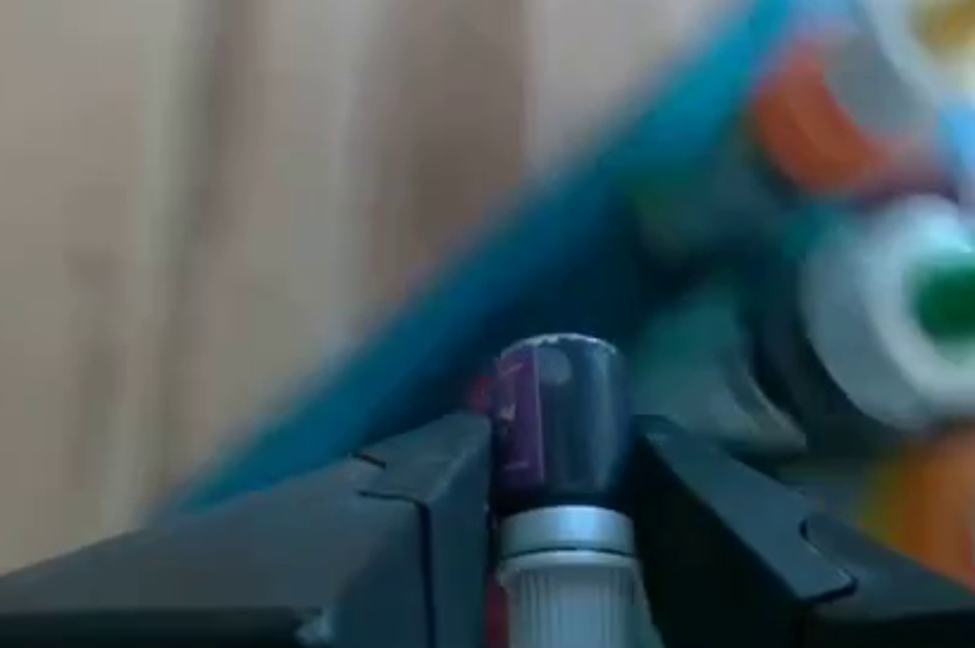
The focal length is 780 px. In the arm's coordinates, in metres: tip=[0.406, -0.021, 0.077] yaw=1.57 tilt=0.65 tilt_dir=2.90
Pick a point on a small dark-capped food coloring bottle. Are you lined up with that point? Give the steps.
Small dark-capped food coloring bottle: at (549, 418)
Going straight down, the gripper lands at: (570, 441)
Gap right in the image ≈ -0.006 m
Gap up in the image ≈ 0.002 m
Image right, in the arm's axes = (cos(yaw), sin(yaw)) = (cos(1.57), sin(1.57)) = (0.001, 1.000)
Image up, in the arm's axes = (-sin(yaw), cos(yaw)) = (-1.000, 0.001)
Move = gap right × image right + gap up × image up = -0.006 × (0.001, 1.000) + 0.002 × (-1.000, 0.001) = (-0.002, -0.006) m
Target = tip + move = (0.406, -0.021) + (-0.002, -0.006) = (0.404, -0.027) m
Distance to move = √((-0.002)² + (-0.006)²) = 0.006 m
Lined up (within 0.02 m)? 0.006 < 0.02, so yes
